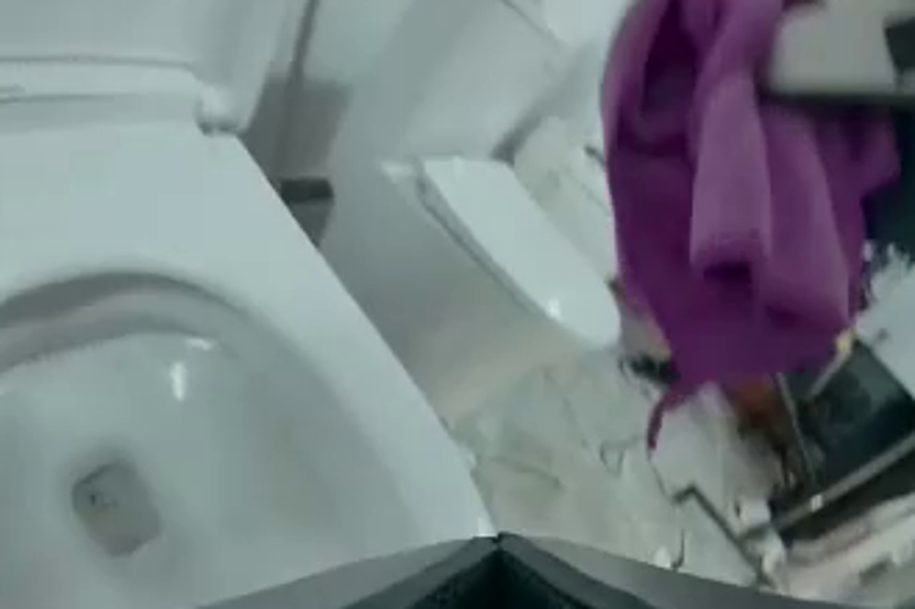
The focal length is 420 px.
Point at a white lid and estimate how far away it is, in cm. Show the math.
Pixel: (460, 193)
Edge pixels: (443, 159), (607, 341)
Size in the image = √((607 − 443)² + (341 − 159)²) = 245 px
Physical size ≈ 44.6 cm
Depth = focal length × physical size ÷ size in the image = 420 × 44.6 ÷ 245 = 76.5 cm
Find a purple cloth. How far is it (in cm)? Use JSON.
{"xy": [738, 196], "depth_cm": 10.3}
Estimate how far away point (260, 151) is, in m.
0.888
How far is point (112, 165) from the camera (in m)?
0.268
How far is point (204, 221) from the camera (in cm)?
31.6
